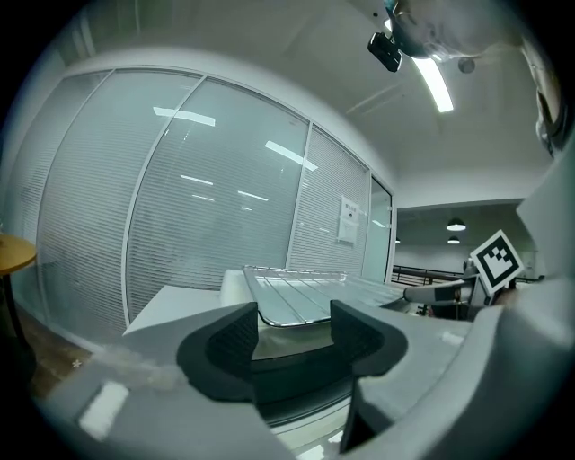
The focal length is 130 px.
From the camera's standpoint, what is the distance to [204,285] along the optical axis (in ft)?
2.35

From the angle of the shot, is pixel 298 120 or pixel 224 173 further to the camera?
pixel 298 120

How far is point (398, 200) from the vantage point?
2.06 m

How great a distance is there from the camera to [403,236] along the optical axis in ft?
11.45

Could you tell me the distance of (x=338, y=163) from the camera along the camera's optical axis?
1.32 meters

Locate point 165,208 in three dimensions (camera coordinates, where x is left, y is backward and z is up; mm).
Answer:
(728, -614, 137)

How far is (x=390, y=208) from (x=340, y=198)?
56.50 inches

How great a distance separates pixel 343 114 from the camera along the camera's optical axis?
1467 millimetres

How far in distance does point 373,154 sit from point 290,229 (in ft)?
6.23

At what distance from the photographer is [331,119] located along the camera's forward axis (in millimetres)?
1329

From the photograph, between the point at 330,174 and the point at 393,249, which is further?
the point at 393,249

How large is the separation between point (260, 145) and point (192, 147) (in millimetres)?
473

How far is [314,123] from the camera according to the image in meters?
1.16

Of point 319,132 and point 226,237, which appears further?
point 319,132

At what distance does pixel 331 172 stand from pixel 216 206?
109.6 cm

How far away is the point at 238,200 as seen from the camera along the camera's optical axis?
83.1 centimetres

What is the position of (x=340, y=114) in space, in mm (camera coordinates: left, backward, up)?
(-658, -1427, 1595)
